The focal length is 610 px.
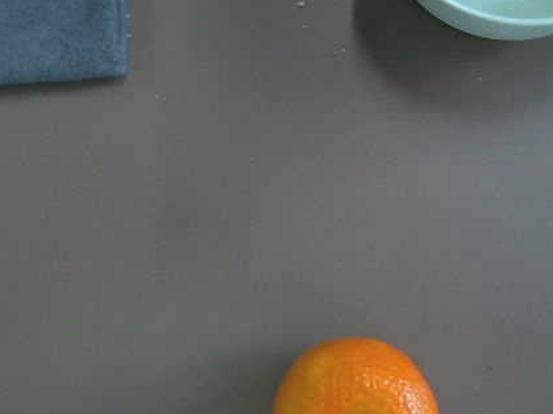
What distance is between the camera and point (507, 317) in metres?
0.29

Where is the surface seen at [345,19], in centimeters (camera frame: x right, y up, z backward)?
(3.8, 10.2, -32.8)

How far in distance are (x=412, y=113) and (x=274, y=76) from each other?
0.250 feet

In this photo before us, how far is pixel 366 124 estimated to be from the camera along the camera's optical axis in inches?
12.42

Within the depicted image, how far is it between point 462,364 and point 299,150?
0.14 meters

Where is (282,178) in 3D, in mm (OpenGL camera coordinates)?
(3, 15, -316)

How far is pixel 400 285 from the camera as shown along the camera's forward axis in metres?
0.30

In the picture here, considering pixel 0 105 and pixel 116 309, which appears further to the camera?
pixel 0 105

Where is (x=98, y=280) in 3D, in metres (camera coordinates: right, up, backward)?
(-0.089, -0.037, -0.318)

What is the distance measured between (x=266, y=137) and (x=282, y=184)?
0.03m

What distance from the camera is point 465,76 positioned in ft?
1.03

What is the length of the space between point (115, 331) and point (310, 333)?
97 mm

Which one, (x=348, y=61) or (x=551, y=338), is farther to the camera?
(x=348, y=61)

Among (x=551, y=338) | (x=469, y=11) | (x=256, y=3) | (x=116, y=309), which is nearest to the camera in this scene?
(x=469, y=11)

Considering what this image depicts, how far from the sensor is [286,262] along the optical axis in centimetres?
30.7

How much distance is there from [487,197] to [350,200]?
6.9cm

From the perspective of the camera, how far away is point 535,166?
0.981ft

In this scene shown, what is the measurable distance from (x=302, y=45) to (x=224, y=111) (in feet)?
0.18

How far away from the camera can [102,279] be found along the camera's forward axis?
31.8 cm

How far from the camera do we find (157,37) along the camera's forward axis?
34.0cm

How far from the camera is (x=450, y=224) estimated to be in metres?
0.30

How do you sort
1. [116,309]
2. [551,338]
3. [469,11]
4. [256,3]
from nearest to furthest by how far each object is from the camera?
[469,11]
[551,338]
[116,309]
[256,3]

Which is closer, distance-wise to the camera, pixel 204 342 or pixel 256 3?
pixel 204 342
